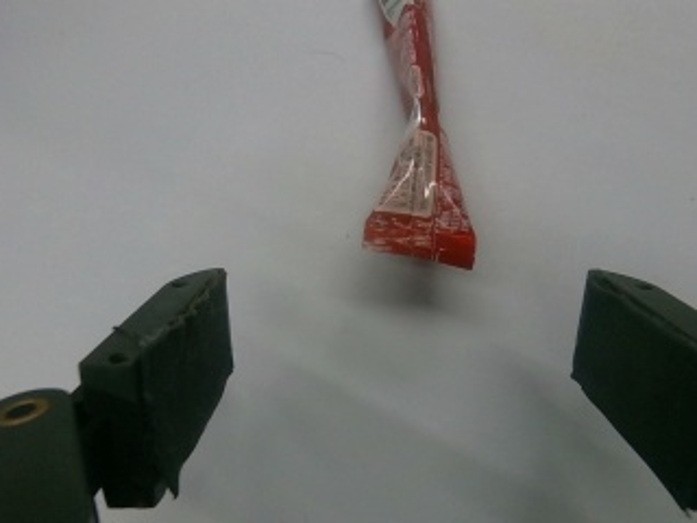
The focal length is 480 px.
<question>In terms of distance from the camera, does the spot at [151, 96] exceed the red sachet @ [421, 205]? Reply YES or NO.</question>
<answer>YES</answer>
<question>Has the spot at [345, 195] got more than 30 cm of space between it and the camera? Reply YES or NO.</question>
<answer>NO</answer>
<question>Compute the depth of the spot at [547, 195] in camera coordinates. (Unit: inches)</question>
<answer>approx. 5.8 in</answer>
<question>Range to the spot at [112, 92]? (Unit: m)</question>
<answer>approx. 0.177 m</answer>
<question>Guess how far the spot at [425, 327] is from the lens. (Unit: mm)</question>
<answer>approx. 126 mm</answer>
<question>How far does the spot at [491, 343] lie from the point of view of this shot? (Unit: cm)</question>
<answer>approx. 12.4 cm</answer>
